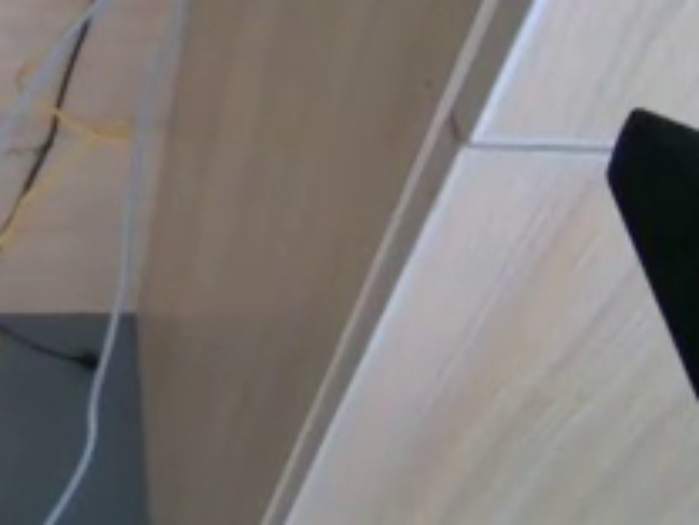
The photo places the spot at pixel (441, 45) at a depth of 42.0cm.
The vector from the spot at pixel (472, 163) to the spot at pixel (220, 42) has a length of 42.1cm.
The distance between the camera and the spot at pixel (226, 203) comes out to 77.7cm.
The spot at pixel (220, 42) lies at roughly 80.1cm from the camera.
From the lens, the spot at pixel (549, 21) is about 37.1cm away.
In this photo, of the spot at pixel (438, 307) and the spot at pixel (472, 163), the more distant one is the spot at pixel (438, 307).
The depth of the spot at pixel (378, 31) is 48.9cm.
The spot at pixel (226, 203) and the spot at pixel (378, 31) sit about 30.9cm from each other.
